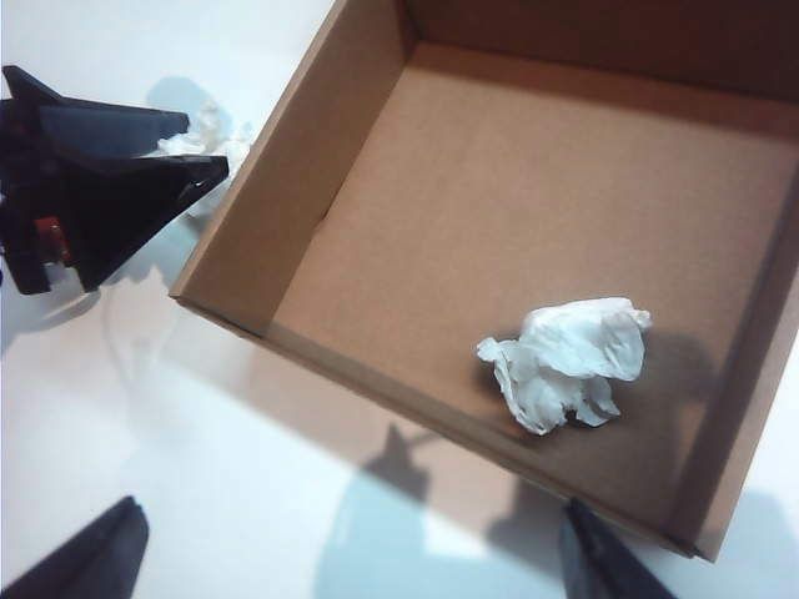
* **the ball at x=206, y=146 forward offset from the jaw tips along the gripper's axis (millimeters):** 246
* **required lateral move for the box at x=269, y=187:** left
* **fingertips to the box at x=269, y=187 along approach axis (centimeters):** 17.3
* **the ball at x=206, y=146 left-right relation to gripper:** left
